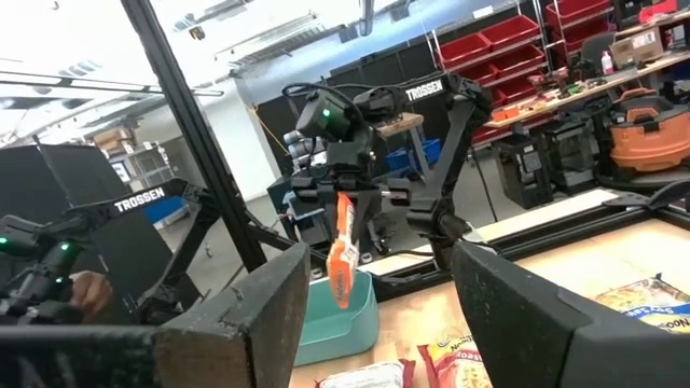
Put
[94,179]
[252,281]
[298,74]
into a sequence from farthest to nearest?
1. [298,74]
2. [94,179]
3. [252,281]

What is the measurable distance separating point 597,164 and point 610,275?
2736 mm

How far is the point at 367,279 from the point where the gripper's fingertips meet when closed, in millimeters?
546

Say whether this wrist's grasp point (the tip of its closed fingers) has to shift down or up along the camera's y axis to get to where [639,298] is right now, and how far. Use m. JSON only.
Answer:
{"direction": "down", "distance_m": 0.106}

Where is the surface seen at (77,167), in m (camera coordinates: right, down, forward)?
(-2.026, -0.211, 2.592)

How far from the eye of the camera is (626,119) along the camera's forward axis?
8.076ft

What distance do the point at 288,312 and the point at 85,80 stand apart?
5.180m

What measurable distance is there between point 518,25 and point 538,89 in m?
1.489

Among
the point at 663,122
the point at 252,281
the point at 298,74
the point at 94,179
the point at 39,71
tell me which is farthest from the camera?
the point at 298,74

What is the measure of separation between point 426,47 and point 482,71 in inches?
31.60

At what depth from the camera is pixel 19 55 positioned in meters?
3.543

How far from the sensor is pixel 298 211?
2.739 metres

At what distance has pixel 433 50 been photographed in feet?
14.403

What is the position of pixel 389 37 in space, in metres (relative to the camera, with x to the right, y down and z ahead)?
(0.575, -2.135, 4.689)

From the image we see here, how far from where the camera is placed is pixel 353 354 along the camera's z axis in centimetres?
55.6

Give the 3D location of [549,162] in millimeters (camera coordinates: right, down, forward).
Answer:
(1557, -257, 2672)

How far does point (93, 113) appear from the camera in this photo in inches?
174.84

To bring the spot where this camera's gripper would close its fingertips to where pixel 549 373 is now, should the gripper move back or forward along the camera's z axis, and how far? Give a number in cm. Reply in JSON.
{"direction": "back", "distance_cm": 4.6}

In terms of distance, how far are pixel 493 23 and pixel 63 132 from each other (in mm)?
5591

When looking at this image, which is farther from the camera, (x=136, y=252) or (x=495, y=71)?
(x=495, y=71)

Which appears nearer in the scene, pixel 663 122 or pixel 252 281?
pixel 252 281

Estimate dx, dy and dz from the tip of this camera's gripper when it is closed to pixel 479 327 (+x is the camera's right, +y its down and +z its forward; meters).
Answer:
(0.023, 0.015, -0.020)

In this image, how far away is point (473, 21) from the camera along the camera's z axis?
4.257 meters

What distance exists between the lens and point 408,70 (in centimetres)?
452.4

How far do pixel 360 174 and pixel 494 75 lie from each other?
13.618 ft

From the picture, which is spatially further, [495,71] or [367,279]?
[495,71]

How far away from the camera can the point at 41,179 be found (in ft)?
7.487
